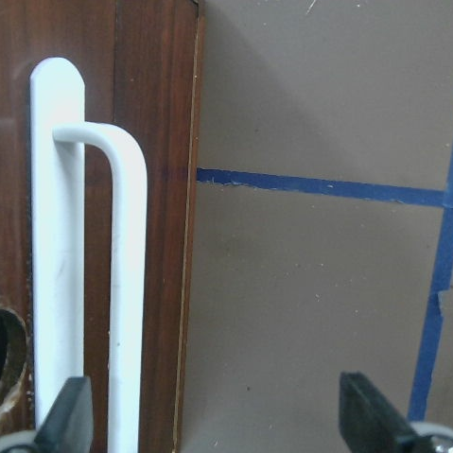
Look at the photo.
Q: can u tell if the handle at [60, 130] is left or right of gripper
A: left
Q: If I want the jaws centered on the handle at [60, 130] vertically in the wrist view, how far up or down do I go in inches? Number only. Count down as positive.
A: -3.6
